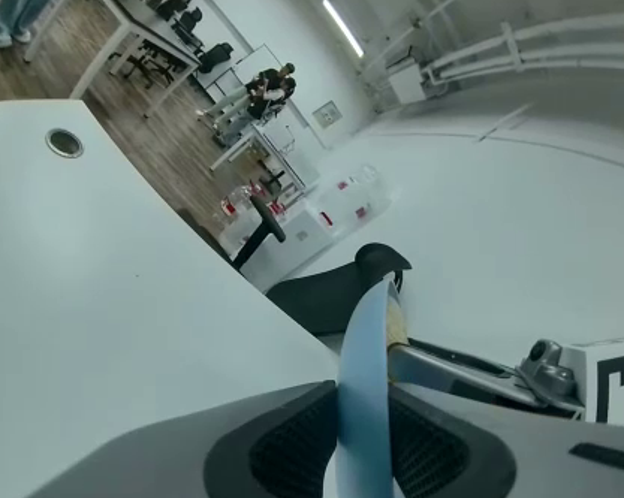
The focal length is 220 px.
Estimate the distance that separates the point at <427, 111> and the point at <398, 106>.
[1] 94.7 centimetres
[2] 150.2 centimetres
2
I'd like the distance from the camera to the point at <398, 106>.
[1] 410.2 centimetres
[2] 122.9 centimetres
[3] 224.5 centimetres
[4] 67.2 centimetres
1
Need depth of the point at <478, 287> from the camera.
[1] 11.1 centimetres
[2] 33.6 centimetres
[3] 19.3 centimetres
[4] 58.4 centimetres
4
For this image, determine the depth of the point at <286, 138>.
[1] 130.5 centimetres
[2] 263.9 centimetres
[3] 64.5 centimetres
2
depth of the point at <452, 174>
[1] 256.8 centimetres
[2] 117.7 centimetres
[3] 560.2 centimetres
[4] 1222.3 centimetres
2
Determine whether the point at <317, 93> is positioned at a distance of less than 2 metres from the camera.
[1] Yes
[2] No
2
